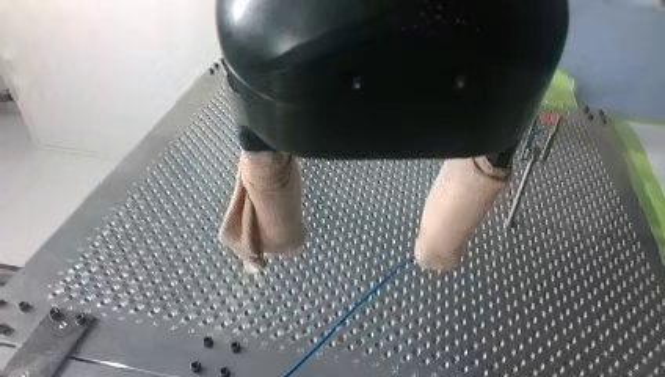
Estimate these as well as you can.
**Along the viewing direction, how far away is point <127, 121>?
A) 1.75 meters
B) 2.77 meters
C) 4.38 meters
D) 1.11 meters**
A)

**Find the depth of point <130, 65>.
A) 0.94 meters
B) 2.69 meters
C) 0.55 meters
D) 1.59 meters**
D)

**Give me the depth of point <165, 49>.
A) 0.21 meters
B) 1.53 meters
C) 0.79 meters
D) 0.41 meters**
B)

**Work out how far point <110, 291> is from the camera's viewpoint.
A) 0.55 meters
B) 0.29 meters**
A)

**Estimate the true distance between point <110, 291> and point <165, 49>.
A) 1.72 meters
B) 3.67 meters
C) 1.18 meters
D) 2.51 meters**
C)

**Distance, point <548, 104> to point <102, 165>?
A) 0.92 meters
B) 5.31 meters
C) 2.96 meters
D) 1.65 meters**
D)

**Out of point <548, 104> and point <102, 165>, which is closer in?
A) point <102, 165>
B) point <548, 104>**
B)

